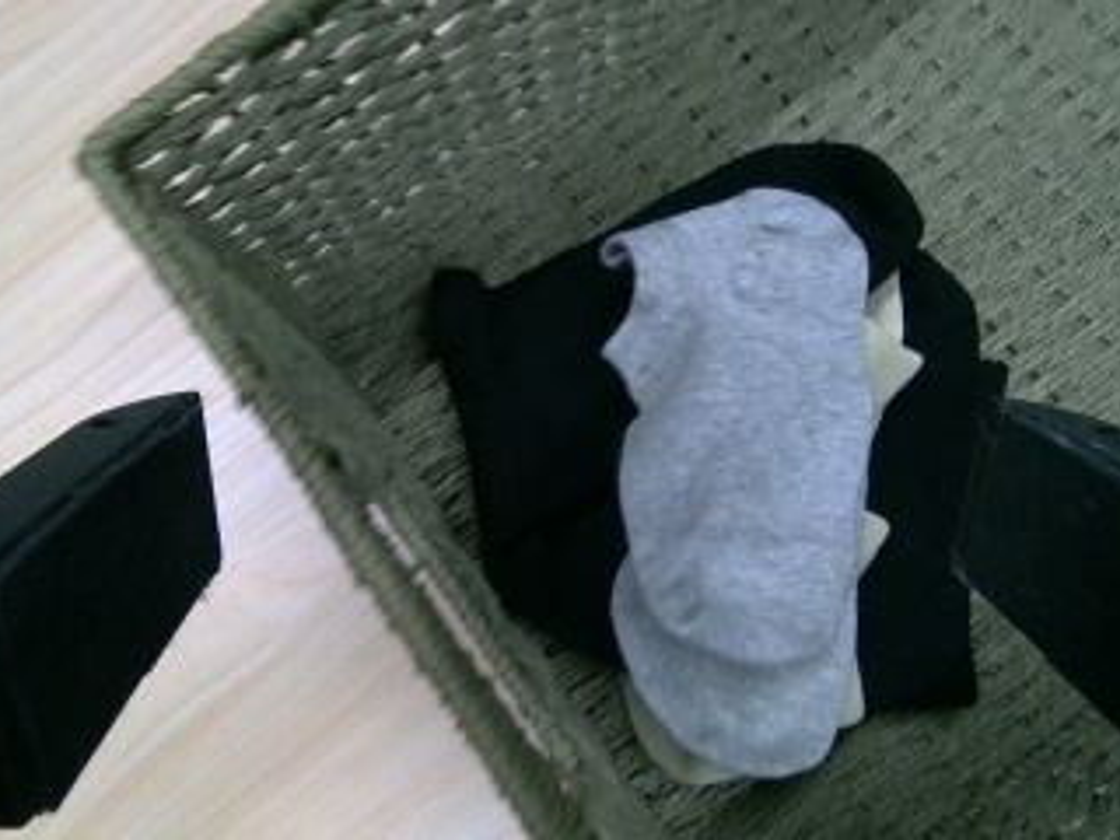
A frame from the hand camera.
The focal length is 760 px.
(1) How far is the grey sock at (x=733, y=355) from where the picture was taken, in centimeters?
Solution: around 20.5cm
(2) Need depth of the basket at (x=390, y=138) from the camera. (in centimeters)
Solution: around 21.9cm
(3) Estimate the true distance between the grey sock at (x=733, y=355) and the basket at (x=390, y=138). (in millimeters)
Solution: around 116mm
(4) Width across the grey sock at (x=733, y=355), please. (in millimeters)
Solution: around 68mm
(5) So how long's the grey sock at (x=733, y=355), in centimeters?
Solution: around 15.6cm
